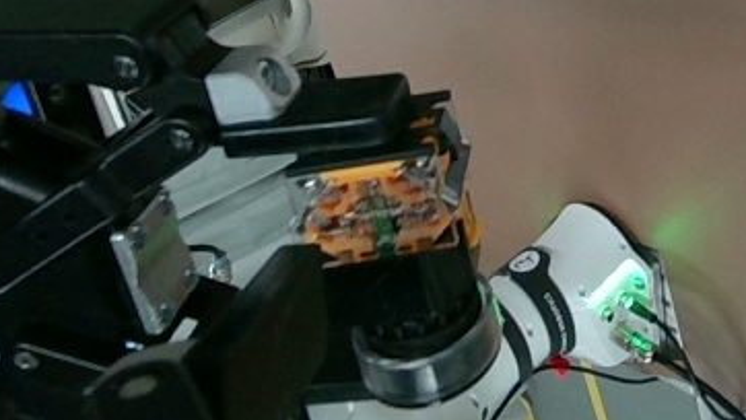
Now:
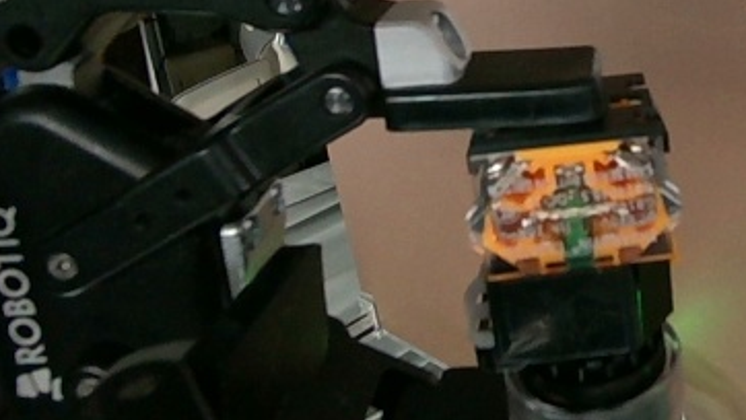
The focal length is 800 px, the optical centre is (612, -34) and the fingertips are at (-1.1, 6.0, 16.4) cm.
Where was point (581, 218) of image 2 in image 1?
[381, 222]
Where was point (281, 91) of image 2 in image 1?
[139, 131]
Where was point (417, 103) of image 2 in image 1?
[244, 137]
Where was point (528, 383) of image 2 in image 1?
[368, 341]
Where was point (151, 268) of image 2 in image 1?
[58, 268]
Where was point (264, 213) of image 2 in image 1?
[150, 217]
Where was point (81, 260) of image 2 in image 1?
out of view
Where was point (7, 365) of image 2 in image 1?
out of view
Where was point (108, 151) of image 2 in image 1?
[11, 182]
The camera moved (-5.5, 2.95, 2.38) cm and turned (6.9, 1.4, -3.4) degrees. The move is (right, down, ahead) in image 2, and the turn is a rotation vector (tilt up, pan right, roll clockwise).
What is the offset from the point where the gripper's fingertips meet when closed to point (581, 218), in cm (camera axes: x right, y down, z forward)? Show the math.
Match in image 1: (381, 222)
Lens distortion: small
With the camera's turn undone = (381, 222) rotated by (-6.9, -1.4, 3.4) degrees = (330, 320)
Disparity in x = 330 - 581 = -251 px
Pixels from centre = 330 - 612 = -282 px
Depth = (focal length · move right - pixels from centre · move ahead) / disparity = (800 · (-5.5) - (-282) · 2.38) / (-251) = (-4400 - (-671.16)) / (-251) = -3728.84 / (-251) = 14.9 cm
Right of the camera = (x - centre x) · depth / focal length = (581 - 612) · 14.9 / 800 = -0.6 cm
Down from the camera = (y - centre y) · depth / focal length = (218 - (-34)) · 14.9 / 800 = 4.7 cm
From the fingertips = (right, down, depth) - fingertips = (-0.6, 4.7, 14.9) - (-1.1, 6.0, 16.4) = (0.5, -1.3, -1.5) cm
Between the fingers? maybe
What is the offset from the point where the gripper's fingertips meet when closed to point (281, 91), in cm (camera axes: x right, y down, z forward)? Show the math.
Match in image 1: (139, 131)
Lens distortion: small
With the camera's turn undone = (139, 131) rotated by (-6.9, -1.4, 3.4) degrees = (85, 207)
Disparity in x = 85 - 281 = -196 px
Pixels from centre = 85 - 612 = -527 px
Depth = (focal length · move right - pixels from centre · move ahead) / disparity = (800 · (-5.5) - (-527) · 2.38) / (-196) = (-4400 - (-1254.26)) / (-196) = -3145.74 / (-196) = 16.0 cm
Right of the camera = (x - centre x) · depth / focal length = (281 - 612) · 16.0 / 800 = -6.6 cm
Down from the camera = (y - centre y) · depth / focal length = (91 - (-34)) · 16.0 / 800 = 2.5 cm
From the fingertips = (right, down, depth) - fingertips = (-6.6, 2.5, 16.0) - (-1.1, 6.0, 16.4) = (-5.5, -3.5, -0.4) cm
Between the fingers? no
